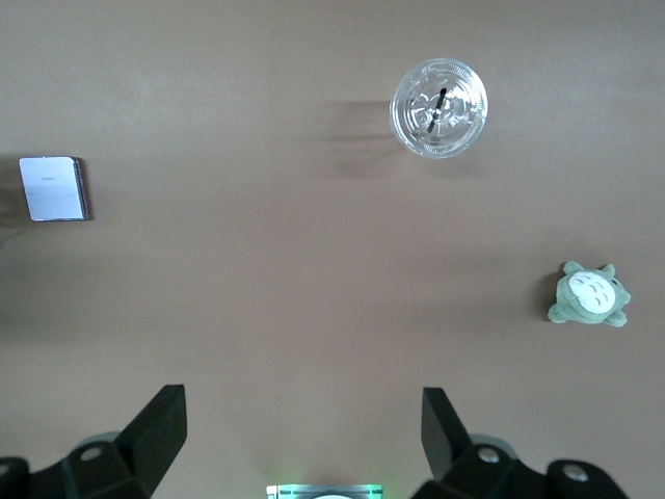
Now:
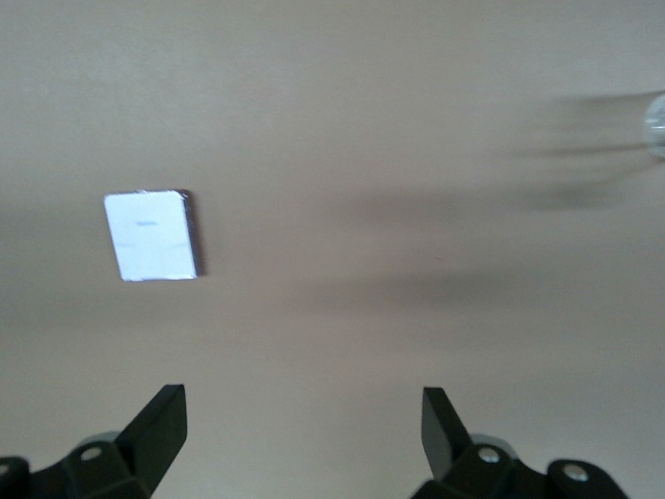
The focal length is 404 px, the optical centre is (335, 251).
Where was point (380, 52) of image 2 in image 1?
[207, 68]
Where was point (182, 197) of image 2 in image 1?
[74, 161]
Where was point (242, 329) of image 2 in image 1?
[119, 260]
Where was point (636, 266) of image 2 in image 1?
[400, 222]
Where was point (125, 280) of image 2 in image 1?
[33, 219]
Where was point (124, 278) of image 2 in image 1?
[32, 218]
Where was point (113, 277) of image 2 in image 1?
[25, 217]
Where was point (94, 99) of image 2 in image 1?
[14, 92]
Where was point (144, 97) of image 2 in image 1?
[49, 92]
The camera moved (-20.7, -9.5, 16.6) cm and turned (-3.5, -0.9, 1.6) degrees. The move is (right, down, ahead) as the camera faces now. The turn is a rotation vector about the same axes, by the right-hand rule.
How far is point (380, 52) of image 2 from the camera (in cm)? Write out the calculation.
In image 1: (207, 68)
Lens distortion: small
With the camera's turn undone = (207, 68) rotated by (3.5, 0.9, -1.6) degrees = (205, 42)
Shift in x = 205 - 380 = -175 px
Pixels from centre = 205 - 335 = -130 px
Depth = (focal length · move right - pixels from centre · move ahead) / shift = (404 · (-20.7) - (-130) · 16.6) / (-175) = (-8362.8 - (-2158)) / (-175) = -6204.8 / (-175) = 35.5 cm
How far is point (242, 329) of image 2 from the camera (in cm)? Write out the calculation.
In image 1: (119, 260)
Lens distortion: small
With the camera's turn undone = (119, 260) rotated by (3.5, 0.9, -1.6) degrees = (127, 241)
Shift in x = 127 - 242 = -115 px
Pixels from centre = 127 - 335 = -208 px
Depth = (focal length · move right - pixels from centre · move ahead) / shift = (404 · (-20.7) - (-208) · 16.6) / (-115) = (-8362.8 - (-3452.8)) / (-115) = -4910 / (-115) = 42.7 cm
